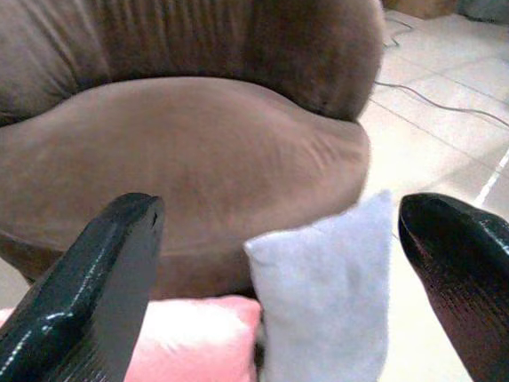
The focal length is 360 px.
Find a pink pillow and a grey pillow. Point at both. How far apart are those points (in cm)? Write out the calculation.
Pink pillow: at (195, 343), depth ≈ 52.4 cm
Grey pillow: at (320, 274), depth ≈ 48.7 cm
Difference in the image plane ≈ 20.6 cm
Depth difference = 52.4 − 48.7 = 3.7 cm
Total distance = √(difference in the image plane² + depth difference²) = √(20.6² + 3.7²) = 20.9 cm
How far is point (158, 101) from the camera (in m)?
0.72
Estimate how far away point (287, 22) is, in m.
0.74
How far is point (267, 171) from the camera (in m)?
0.57
